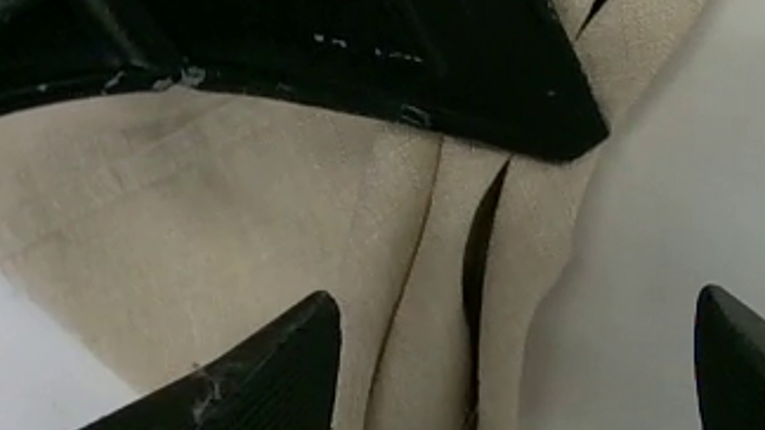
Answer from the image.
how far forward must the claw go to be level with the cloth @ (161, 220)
0.080 m
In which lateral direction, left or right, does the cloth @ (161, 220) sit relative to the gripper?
Left
